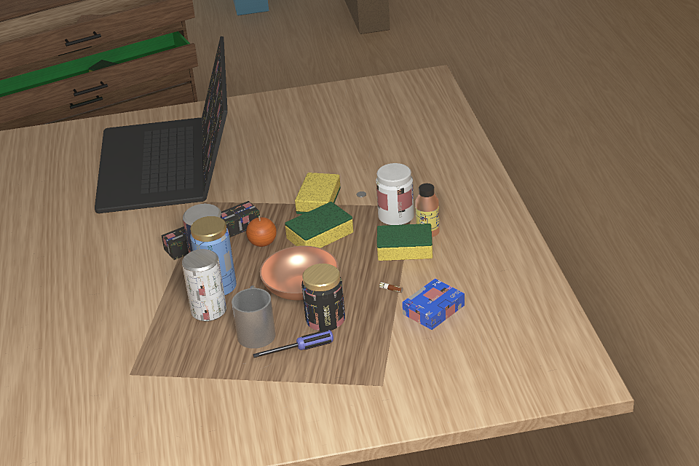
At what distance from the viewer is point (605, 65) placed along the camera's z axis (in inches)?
164.76

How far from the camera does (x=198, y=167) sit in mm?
2642

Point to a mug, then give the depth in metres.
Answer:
(253, 317), 2.112 metres

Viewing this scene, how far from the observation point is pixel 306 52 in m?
4.42

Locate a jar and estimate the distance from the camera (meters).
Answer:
(395,194), 2.382 meters

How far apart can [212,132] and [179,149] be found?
0.17 meters

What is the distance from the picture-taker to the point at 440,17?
458.3 centimetres

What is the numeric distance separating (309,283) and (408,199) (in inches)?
14.53

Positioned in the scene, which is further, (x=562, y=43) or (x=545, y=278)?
(x=562, y=43)

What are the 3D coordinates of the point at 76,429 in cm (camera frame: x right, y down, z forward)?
(-45.2, 32.7, 201.3)

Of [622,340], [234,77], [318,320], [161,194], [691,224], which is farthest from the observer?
[234,77]

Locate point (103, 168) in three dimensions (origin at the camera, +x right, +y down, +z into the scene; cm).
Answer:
(-54.0, -14.2, 266.6)

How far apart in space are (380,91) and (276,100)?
24.9 cm

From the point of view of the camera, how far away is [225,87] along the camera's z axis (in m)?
2.52

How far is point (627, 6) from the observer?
455.2cm

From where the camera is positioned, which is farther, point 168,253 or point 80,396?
point 168,253

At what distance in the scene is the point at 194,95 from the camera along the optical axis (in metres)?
4.13

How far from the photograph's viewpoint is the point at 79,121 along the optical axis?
9.417 ft

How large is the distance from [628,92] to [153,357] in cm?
236.0
